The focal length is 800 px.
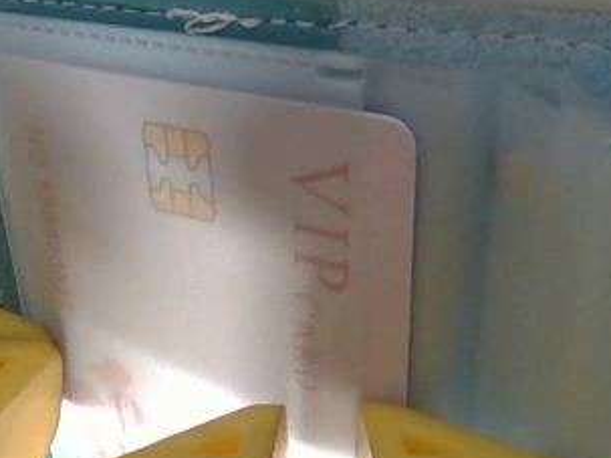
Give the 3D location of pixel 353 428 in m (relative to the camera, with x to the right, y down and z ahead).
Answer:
(0.006, 0.022, 0.093)

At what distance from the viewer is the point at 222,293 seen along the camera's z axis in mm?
93

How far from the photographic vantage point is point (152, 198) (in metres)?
0.09

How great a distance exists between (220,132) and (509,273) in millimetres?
32

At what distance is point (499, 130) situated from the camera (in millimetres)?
70

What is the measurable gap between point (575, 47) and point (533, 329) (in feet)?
0.09

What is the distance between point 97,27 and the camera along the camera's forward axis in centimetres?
8.6

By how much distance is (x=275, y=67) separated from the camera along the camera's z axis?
77 millimetres

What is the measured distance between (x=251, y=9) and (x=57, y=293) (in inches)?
2.00

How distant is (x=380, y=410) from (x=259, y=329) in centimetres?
1.6

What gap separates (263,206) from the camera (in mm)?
84

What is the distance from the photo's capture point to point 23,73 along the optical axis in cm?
9.3

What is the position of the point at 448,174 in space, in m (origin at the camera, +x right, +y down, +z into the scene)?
(0.013, -0.005, 0.074)

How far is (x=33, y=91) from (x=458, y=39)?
0.170ft

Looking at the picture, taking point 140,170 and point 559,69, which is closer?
point 559,69

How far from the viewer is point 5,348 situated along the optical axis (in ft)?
0.35

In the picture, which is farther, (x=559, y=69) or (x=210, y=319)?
(x=210, y=319)

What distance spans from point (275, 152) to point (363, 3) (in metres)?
0.02

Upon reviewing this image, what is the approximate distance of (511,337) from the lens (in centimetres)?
7.8

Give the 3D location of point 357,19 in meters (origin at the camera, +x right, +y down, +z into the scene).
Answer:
(0.005, -0.020, 0.074)
